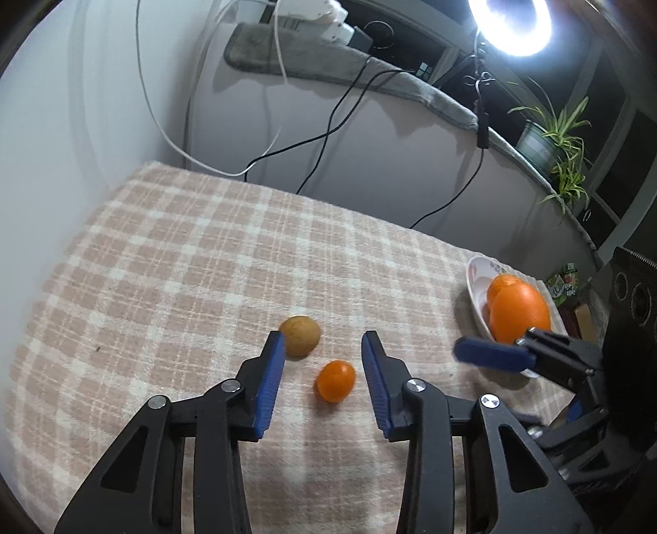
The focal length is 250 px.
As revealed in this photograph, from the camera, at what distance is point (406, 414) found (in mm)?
68

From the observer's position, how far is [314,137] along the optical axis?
0.379m

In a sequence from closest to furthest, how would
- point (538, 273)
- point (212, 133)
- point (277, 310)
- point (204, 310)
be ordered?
point (204, 310) → point (277, 310) → point (212, 133) → point (538, 273)

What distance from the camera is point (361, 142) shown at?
0.386m

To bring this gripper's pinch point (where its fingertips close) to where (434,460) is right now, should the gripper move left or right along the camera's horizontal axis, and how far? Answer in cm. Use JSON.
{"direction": "right", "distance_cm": 2.8}

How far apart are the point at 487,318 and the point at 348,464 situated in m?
0.236

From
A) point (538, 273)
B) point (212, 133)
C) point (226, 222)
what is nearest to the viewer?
point (226, 222)

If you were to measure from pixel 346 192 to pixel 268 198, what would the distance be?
0.238 metres

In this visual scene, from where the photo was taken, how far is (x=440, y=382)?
187 mm

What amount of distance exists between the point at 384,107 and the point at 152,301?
0.406 meters

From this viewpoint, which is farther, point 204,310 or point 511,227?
point 511,227

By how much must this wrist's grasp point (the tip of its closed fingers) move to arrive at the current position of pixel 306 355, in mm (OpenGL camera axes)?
(-11, -18, -27)

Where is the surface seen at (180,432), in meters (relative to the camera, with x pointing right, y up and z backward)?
(-0.047, -0.052, -0.061)

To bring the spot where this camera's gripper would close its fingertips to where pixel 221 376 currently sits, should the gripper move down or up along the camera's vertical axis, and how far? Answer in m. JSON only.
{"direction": "down", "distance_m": 0.027}

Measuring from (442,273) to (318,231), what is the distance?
0.165 metres

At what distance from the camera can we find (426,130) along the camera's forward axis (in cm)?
36.1

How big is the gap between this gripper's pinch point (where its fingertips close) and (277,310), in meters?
0.062

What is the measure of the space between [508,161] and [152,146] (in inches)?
25.03

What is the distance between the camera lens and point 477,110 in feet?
1.056

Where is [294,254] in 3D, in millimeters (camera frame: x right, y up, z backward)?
(-26, 17, -223)

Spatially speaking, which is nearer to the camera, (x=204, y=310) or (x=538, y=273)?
(x=204, y=310)

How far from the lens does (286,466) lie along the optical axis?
11.2cm

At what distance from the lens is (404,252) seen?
0.291 metres

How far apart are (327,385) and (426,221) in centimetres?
47.1

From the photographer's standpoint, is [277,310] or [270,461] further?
[277,310]

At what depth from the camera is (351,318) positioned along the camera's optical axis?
0.659ft

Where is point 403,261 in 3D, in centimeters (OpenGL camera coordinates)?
(9.0, 1.3, -27.7)
